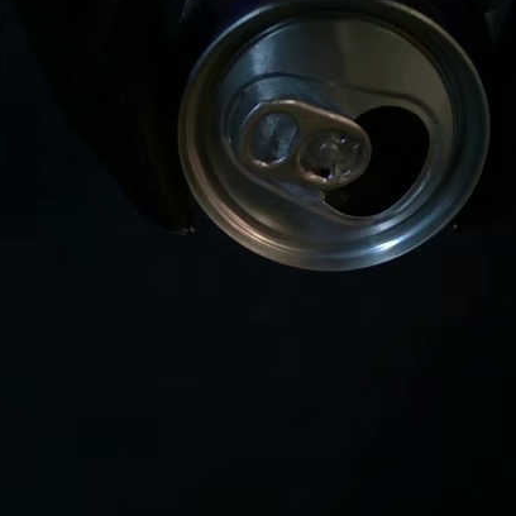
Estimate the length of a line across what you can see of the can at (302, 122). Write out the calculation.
Actual size ≈ 4.8 cm
Endpoints: (178, 122), (488, 122)
Size in the image = 488 − 178 = 310 px
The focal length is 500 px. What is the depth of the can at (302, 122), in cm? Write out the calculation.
Distance from the camera = focal length × actual size ÷ size in the image = 500 × 4.8 ÷ 310 = 7.7 cm
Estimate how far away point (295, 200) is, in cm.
9.0
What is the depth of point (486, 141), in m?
0.079
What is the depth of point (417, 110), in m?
0.078
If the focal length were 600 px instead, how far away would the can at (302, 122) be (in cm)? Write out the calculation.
Distance from the camera = focal length × actual size ÷ size in the image = 600 × 4.8 ÷ 310 = 9.3 cm
